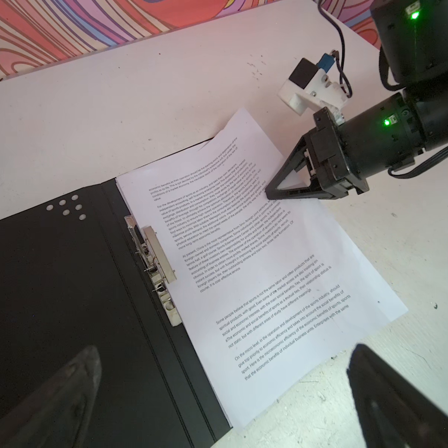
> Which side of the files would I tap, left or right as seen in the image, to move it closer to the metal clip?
right
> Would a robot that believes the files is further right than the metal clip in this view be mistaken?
no
